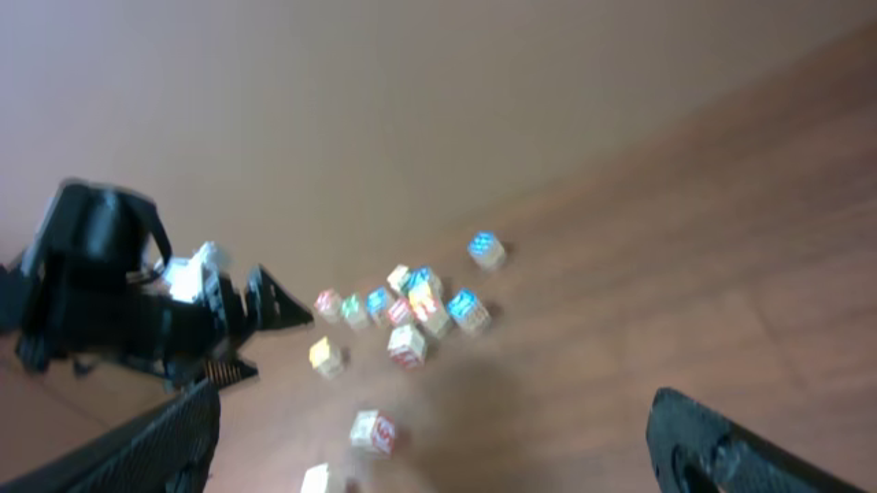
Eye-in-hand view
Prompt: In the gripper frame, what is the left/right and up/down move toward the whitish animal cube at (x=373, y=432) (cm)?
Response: left by 6.0 cm / down by 27.0 cm

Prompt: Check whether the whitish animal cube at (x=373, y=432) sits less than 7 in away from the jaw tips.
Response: no

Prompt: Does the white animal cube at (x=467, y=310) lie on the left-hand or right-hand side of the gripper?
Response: right

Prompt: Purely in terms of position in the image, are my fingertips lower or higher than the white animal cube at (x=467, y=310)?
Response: lower

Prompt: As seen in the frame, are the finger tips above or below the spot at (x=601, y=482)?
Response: above

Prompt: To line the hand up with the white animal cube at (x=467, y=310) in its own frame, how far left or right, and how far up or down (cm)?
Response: right by 3.4 cm / down by 19.1 cm

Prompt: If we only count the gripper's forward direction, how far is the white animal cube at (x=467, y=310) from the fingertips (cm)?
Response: 33.7 cm

